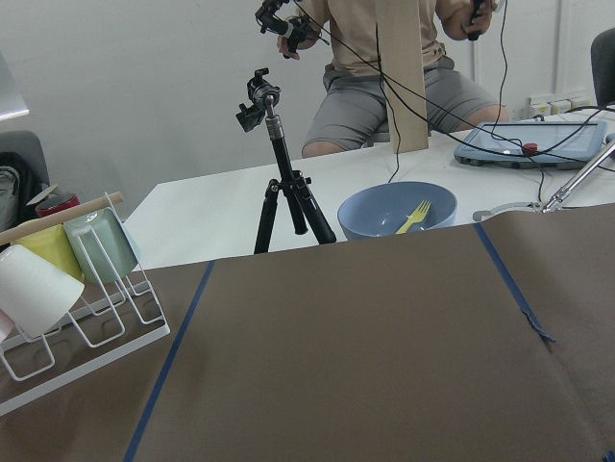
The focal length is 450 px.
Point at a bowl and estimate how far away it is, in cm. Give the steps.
Position in the image: (375, 212)
Endpoints: (337, 217), (455, 199)
Size in pixels = sqrt((455 - 337)^2 + (217 - 199)^2) = 119 px
Actual size ≈ 19.5 cm
Distance = focal length * actual size / size in pixels = 450 * 19.5 / 119 = 73.7 cm
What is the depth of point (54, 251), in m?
0.512
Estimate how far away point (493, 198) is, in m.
0.888
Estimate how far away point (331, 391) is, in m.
0.435
